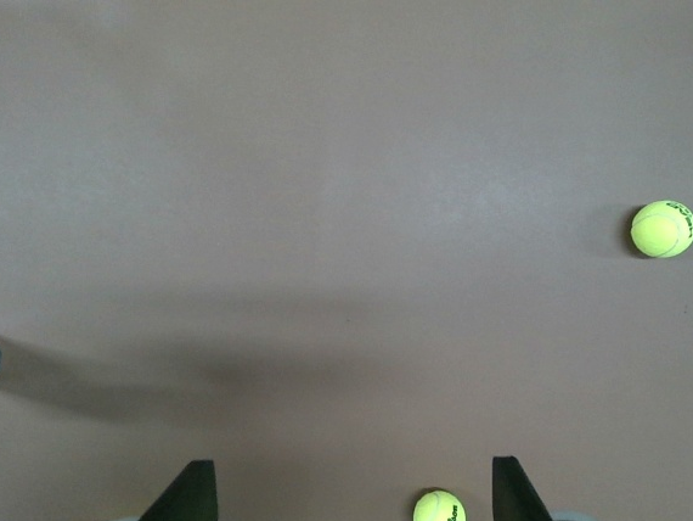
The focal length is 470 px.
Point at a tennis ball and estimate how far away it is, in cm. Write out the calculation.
Position in the image: (665, 224)
Edges: (663, 201), (663, 257)
Size in the image = 257 − 201 = 56 px
True size ≈ 6.4 cm
Distance = focal length × true size ÷ size in the image = 470 × 6.4 ÷ 56 = 53.7 cm
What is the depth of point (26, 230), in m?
0.617
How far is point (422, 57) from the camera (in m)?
0.572
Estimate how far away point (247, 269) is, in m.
0.612
